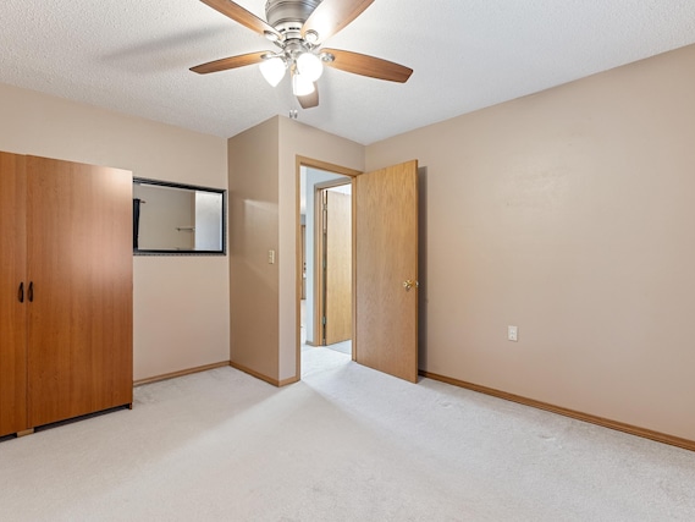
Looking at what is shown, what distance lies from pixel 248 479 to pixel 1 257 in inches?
76.1

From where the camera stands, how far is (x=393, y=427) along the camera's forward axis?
236 cm

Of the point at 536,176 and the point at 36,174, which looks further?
the point at 536,176

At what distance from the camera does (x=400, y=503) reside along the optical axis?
5.36ft

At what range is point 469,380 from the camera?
3.08 m

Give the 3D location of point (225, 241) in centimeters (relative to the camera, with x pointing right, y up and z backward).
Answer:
(-126, 20, -364)

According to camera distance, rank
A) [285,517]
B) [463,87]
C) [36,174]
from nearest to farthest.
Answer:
[285,517], [36,174], [463,87]

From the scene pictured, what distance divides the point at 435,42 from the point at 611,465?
98.8 inches

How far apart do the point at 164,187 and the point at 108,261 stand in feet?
3.30

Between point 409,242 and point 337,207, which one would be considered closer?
point 409,242

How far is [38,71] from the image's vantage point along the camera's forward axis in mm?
2274

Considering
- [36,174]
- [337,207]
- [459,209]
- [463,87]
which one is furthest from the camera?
[337,207]

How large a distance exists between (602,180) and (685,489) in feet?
5.77

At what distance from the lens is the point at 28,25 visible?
1818 mm

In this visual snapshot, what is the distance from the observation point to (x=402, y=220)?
330 cm

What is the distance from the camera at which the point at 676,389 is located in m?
2.19

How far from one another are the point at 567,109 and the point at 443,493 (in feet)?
8.41

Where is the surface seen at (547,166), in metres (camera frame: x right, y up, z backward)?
(1.46, 0.69, -2.66)

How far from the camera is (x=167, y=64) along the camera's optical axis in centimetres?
222

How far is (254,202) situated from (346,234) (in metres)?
1.62

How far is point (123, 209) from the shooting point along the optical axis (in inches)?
98.9

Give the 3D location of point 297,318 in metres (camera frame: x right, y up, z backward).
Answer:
(-0.45, -0.52, -3.20)

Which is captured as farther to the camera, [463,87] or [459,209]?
[459,209]
